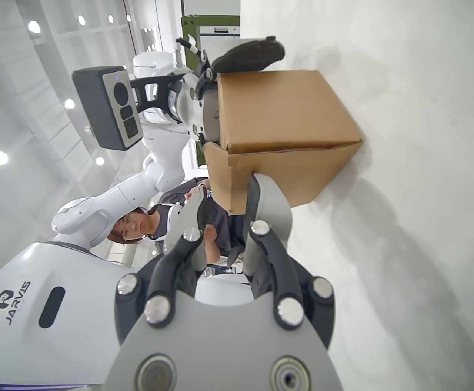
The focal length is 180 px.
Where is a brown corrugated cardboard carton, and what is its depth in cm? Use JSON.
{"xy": [285, 126], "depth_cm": 10.4}
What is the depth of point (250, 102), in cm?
11.5
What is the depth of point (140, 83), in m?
0.19
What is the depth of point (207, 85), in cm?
16.1
